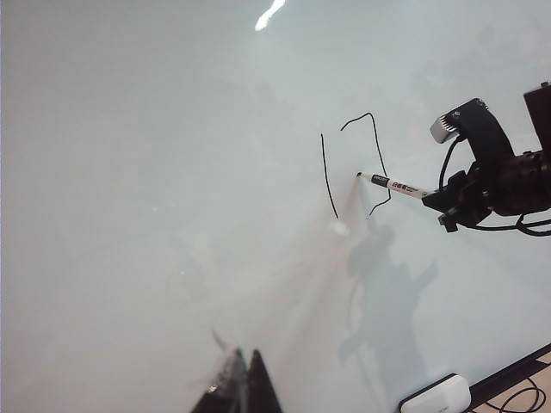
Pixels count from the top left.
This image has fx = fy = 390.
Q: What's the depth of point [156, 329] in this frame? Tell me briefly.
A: The depth at point [156, 329] is 55.2 cm.
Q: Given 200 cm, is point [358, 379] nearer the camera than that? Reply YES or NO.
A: YES
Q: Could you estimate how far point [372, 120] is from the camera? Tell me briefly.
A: The depth at point [372, 120] is 59.6 cm.
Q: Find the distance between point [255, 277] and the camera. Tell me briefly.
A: The camera's distance to point [255, 277] comes out to 58.1 cm.
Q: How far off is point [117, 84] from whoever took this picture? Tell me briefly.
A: The camera sees point [117, 84] at a depth of 49.8 cm.
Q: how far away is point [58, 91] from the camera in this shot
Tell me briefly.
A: Point [58, 91] sits 48.2 cm from the camera.
